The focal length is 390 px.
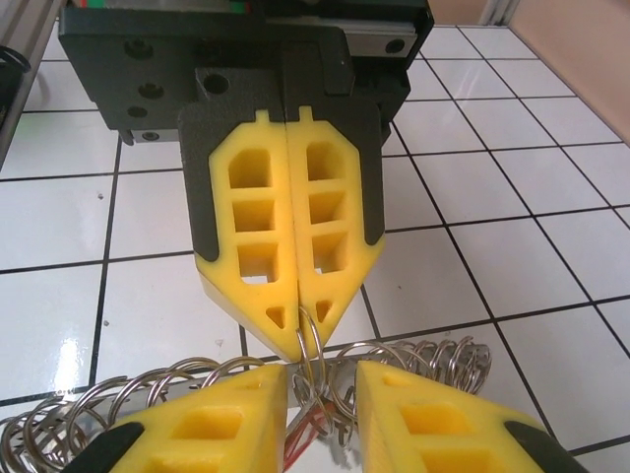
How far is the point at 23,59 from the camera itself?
1.413 ft

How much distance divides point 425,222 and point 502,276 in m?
0.083

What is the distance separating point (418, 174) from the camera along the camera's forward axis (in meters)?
0.412

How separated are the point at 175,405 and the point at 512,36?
0.769 m

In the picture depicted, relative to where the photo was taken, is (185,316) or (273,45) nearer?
(273,45)

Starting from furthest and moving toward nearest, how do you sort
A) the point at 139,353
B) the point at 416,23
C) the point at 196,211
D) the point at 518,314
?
the point at 518,314 > the point at 139,353 > the point at 416,23 > the point at 196,211

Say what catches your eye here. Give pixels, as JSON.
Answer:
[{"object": "held ring", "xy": [313, 345]}]

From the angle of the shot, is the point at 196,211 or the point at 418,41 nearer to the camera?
the point at 196,211

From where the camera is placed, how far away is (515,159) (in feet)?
1.467

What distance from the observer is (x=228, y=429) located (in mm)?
72

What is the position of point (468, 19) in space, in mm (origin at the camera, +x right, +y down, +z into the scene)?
(287, -413, 720)

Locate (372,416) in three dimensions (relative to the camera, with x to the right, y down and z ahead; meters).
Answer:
(0.011, 0.032, 0.071)

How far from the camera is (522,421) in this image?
63mm

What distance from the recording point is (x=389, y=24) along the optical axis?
0.120m

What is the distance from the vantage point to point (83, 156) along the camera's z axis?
1.219 ft

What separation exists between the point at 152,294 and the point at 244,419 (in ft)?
0.834

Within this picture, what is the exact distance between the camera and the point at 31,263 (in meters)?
0.299

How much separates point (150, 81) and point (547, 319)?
13.41 inches
